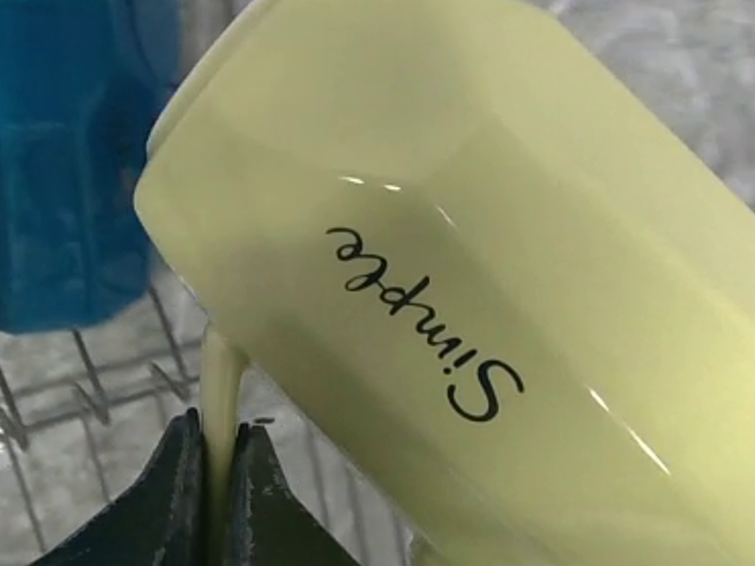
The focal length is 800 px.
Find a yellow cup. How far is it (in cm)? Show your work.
Position in the image: (611, 400)
Edge pixels: (352, 461), (683, 145)
Span in pixels = sqrt((683 - 352)^2 + (461 - 145)^2) = 458 px
Physical span ≈ 6.7 cm
Distance = focal length * physical span / span in pixels = 800 * 6.7 / 458 = 11.7 cm
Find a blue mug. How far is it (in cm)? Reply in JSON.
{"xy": [23, 5], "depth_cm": 16.3}
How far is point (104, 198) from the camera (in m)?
0.21
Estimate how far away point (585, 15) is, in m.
0.38
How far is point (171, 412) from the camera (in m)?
0.35
